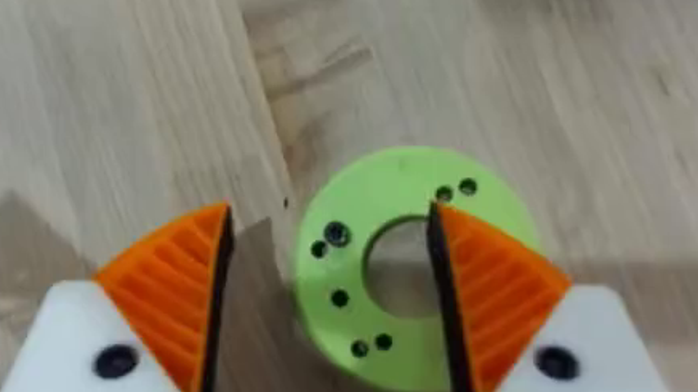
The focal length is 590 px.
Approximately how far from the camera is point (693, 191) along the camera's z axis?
0.737 ft

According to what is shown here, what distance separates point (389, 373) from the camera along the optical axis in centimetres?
20.7

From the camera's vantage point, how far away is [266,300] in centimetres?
22.7

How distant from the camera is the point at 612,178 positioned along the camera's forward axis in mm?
228

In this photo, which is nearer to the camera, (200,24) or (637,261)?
(637,261)

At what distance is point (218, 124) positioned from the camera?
0.797 feet

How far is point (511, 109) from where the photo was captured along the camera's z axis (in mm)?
236

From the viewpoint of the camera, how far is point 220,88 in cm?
24.6

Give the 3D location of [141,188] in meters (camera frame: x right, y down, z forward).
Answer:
(-0.086, -0.003, 0.240)

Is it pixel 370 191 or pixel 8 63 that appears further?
pixel 8 63

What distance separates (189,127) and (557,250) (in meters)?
0.155

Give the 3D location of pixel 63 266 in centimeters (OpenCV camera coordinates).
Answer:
(-11.8, 2.9, 23.6)

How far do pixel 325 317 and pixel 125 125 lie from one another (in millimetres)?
119

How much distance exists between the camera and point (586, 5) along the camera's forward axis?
24.3 centimetres

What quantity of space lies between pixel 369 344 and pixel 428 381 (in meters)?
0.025

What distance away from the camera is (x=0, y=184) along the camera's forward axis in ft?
0.804

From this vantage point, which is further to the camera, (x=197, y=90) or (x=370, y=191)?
(x=197, y=90)

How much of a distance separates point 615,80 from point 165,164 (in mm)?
183

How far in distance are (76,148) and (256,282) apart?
0.098 m

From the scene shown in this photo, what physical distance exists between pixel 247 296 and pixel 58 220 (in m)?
0.087

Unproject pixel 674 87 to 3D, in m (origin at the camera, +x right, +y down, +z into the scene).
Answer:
(0.126, -0.042, 0.233)
